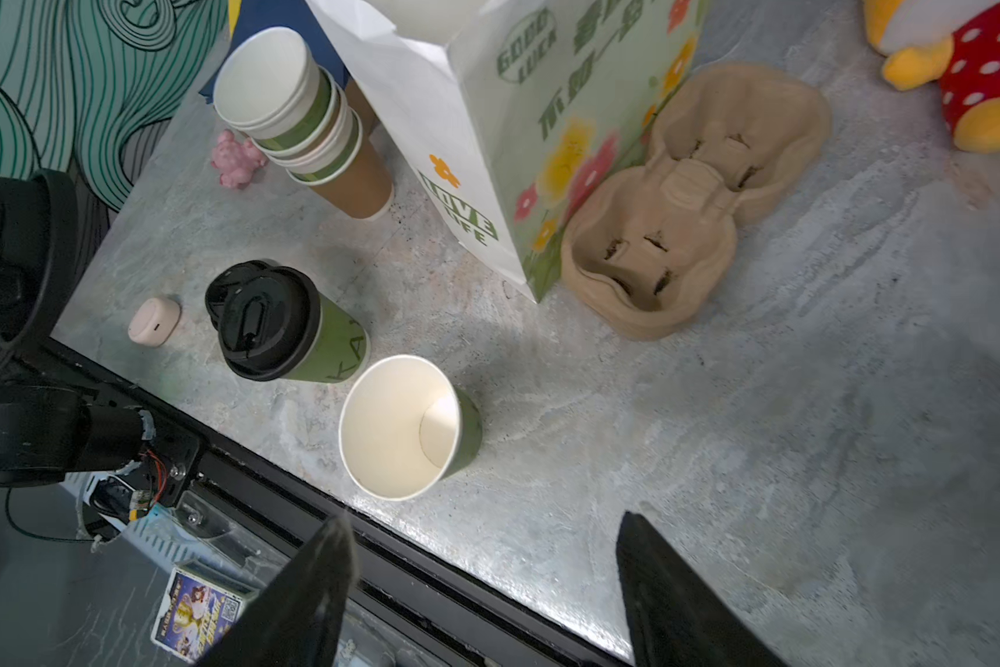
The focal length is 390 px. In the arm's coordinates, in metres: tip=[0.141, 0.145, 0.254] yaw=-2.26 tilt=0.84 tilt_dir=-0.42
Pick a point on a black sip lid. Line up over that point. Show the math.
Black sip lid: at (262, 299)
Where the gripper would land: (563, 480)
Error right in the picture ≈ -0.214 m
Error up in the picture ≈ 0.127 m
Picture right, in the arm's axes = (cos(yaw), sin(yaw)) = (cos(-2.26), sin(-2.26)) = (-0.636, -0.772)
Picture up, in the arm's axes = (-sin(yaw), cos(yaw)) = (0.772, -0.636)
Move = error right * picture right + error up * picture up = -0.214 * (-0.636, -0.772) + 0.127 * (0.772, -0.636) = (0.234, 0.084) m
New position = tip + move = (0.141, 0.145) + (0.234, 0.084) = (0.375, 0.229) m
Length of the move = sqrt(0.234^2 + 0.084^2) = 0.249 m
Lined up to begin with (within 0.02 m)? 0.249 >= 0.02, so no
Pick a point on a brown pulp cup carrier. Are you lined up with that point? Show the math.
Brown pulp cup carrier: at (743, 126)
Where the gripper would land: (563, 480)
Error right in the picture ≈ 0.167 m
Error up in the picture ≈ 0.255 m
Picture right, in the arm's axes = (cos(yaw), sin(yaw)) = (cos(-2.26), sin(-2.26)) = (-0.636, -0.772)
Picture up, in the arm's axes = (-sin(yaw), cos(yaw)) = (0.772, -0.636)
Move = error right * picture right + error up * picture up = 0.167 * (-0.636, -0.772) + 0.255 * (0.772, -0.636) = (0.091, -0.291) m
New position = tip + move = (0.141, 0.145) + (0.091, -0.291) = (0.232, -0.146) m
Length of the move = sqrt(0.091^2 + (-0.291)^2) = 0.305 m
Lined up (within 0.02 m)? 0.305 >= 0.02, so no
